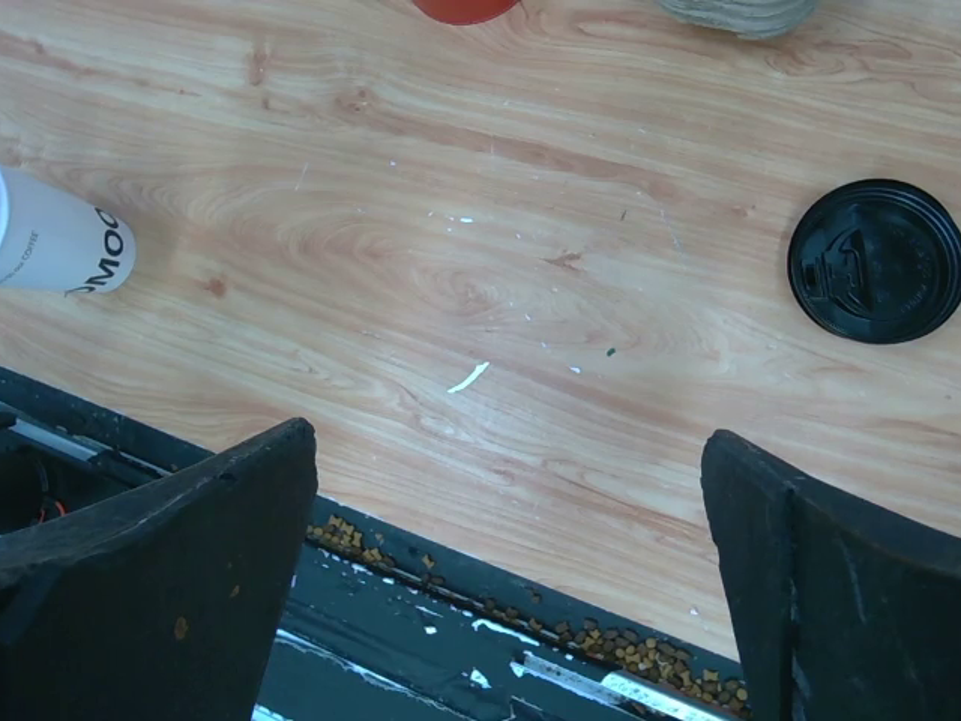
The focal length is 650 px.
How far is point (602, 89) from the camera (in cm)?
42.3
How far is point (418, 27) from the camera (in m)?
0.455
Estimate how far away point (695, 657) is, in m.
0.404
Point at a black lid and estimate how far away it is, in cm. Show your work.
Pixel: (877, 256)
Edge pixels: (877, 181), (877, 343)
Span in pixels = 343 - 181 = 162 px
Physical span ≈ 9.2 cm
Distance = focal length · physical span / span in pixels = 650 · 9.2 / 162 = 36.9 cm
